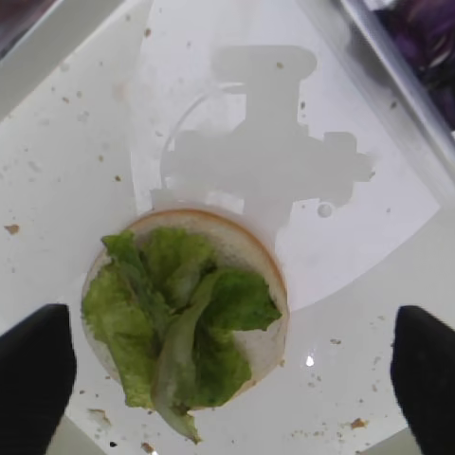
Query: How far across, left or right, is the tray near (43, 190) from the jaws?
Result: Left 0.085m
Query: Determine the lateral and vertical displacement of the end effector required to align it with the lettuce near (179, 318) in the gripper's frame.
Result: Left 0.020m and down 0.025m
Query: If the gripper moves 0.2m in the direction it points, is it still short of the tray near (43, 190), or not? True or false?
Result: False
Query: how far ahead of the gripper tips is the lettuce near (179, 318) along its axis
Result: ~0.048m
